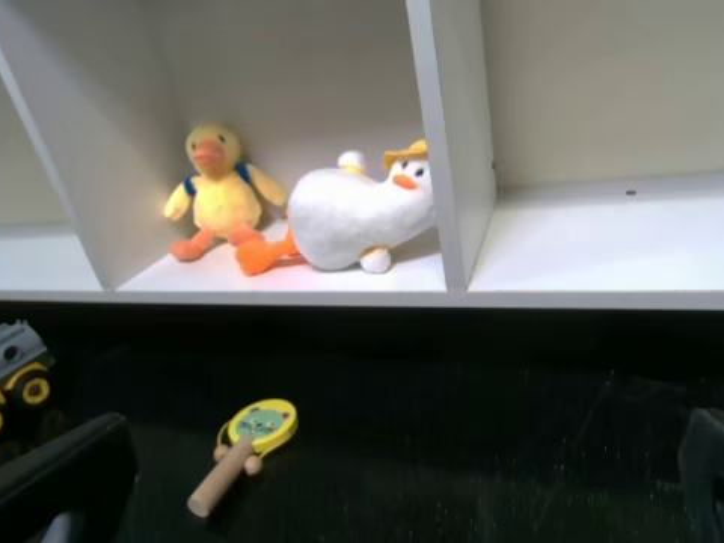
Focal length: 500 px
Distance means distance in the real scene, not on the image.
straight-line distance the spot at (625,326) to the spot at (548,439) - 13.9 cm
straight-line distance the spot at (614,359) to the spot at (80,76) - 48.1 cm
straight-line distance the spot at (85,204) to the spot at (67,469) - 39.9 cm
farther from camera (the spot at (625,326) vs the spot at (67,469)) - the spot at (625,326)
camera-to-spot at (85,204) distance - 41.8 cm
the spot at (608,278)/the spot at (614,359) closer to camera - the spot at (608,278)
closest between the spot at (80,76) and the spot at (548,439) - the spot at (548,439)
